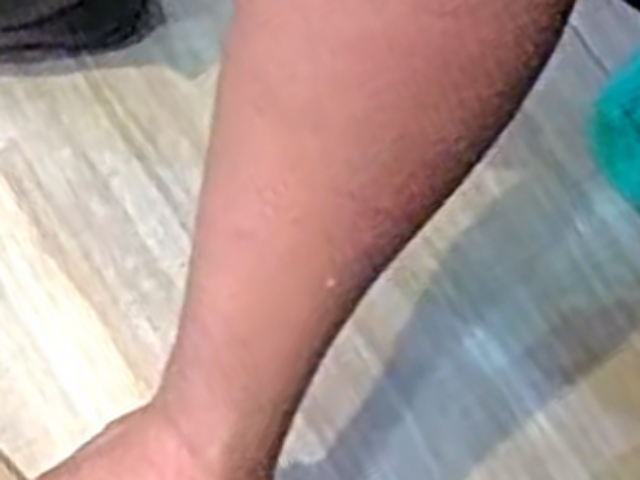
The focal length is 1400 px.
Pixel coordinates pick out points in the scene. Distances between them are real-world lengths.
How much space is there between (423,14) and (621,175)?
0.415 meters

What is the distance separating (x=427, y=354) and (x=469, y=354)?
0.071 feet

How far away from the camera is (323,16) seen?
1.245 feet

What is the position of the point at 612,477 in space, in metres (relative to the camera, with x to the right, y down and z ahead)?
(0.143, 0.117, 0.724)

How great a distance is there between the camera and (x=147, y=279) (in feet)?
2.347

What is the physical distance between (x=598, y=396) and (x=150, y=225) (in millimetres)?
243

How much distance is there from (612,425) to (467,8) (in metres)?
0.402

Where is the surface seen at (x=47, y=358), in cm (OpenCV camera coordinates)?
(-13.7, 5.9, 69.8)

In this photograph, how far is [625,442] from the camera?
0.729 meters

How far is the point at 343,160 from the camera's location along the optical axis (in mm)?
405

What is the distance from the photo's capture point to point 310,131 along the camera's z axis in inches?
15.82

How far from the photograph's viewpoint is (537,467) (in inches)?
28.33

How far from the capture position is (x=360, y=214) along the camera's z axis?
0.418 m

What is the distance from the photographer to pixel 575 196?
755 mm

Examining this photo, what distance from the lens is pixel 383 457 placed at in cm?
70.7

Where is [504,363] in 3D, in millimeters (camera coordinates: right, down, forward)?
(93, 62, 732)

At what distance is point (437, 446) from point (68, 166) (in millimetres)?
237

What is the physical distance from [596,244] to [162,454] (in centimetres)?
34.8

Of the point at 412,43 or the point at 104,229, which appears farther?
the point at 104,229
